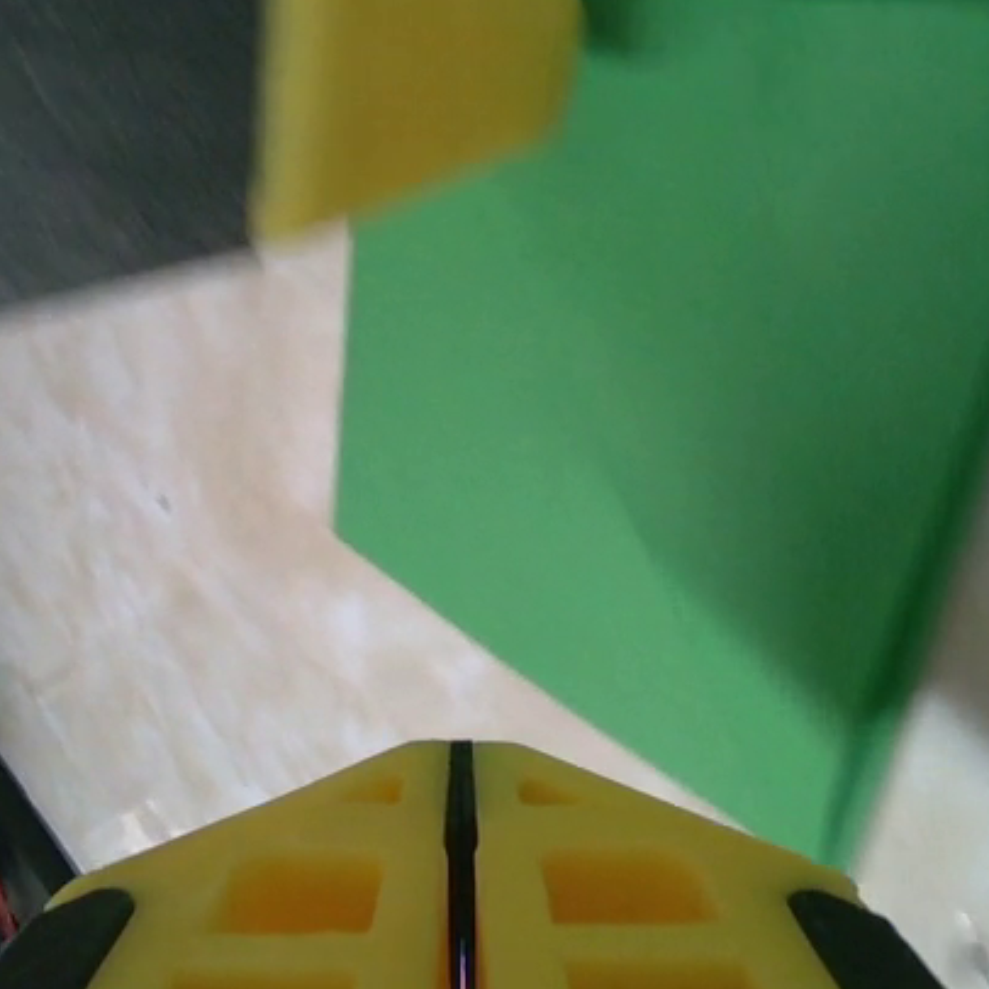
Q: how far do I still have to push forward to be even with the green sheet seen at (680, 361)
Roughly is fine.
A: roughly 4 centimeters
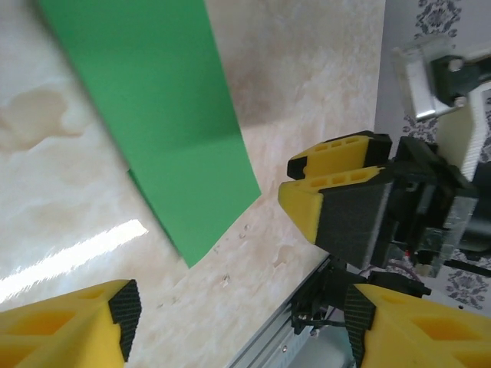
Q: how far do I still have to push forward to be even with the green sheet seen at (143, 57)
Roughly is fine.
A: roughly 14 centimeters
